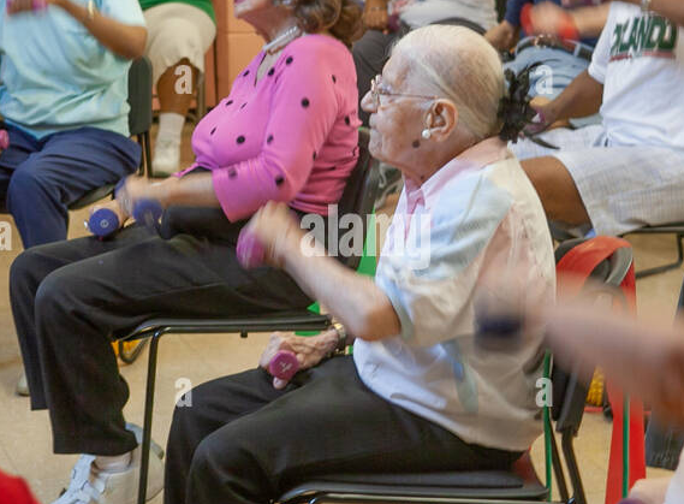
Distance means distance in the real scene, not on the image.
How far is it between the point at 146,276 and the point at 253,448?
882 millimetres

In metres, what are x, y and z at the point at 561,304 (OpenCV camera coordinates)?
(0.21, 0.05, 1.52)

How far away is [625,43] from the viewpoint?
4.03 metres

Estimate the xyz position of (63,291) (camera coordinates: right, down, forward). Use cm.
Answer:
(-55, 8, 315)

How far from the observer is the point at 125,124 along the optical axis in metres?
4.37

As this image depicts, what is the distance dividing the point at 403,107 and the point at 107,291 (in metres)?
0.98

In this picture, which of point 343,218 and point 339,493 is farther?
point 343,218

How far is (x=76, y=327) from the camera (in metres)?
3.16

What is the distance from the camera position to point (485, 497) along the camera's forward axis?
227cm

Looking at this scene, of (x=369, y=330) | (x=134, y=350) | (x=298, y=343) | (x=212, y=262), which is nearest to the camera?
(x=369, y=330)

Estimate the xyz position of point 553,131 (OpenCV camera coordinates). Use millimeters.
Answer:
(595, -338, 4510)

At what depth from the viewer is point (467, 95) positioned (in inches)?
93.1

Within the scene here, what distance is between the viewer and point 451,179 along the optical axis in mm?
2333

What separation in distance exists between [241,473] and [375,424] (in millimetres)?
211

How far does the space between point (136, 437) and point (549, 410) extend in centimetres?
117

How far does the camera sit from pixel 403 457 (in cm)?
234

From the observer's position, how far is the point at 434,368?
2.36m

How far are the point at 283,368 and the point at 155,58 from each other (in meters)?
4.03

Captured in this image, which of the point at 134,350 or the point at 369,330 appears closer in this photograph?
the point at 369,330

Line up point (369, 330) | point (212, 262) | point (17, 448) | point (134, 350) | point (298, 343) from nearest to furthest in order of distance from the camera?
point (369, 330) < point (298, 343) < point (212, 262) < point (17, 448) < point (134, 350)

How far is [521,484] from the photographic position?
2.33 m

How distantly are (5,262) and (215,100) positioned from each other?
99.6 inches

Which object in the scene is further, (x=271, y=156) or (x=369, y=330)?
(x=271, y=156)
